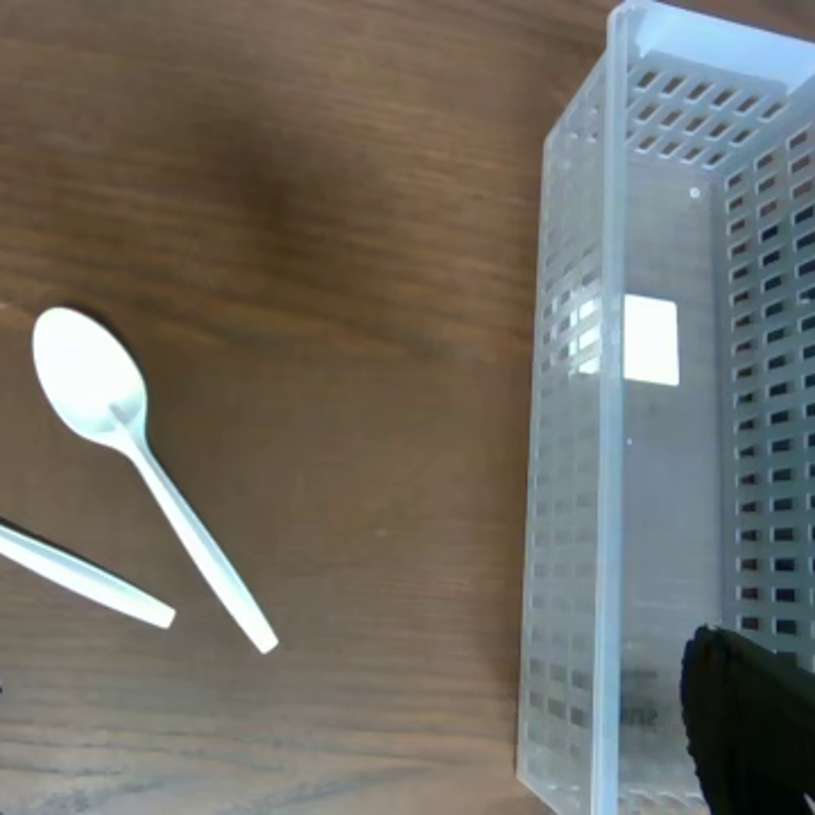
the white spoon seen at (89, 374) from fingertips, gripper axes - Left: 10.3 cm, down: 5.3 cm and forward: 21.7 cm.
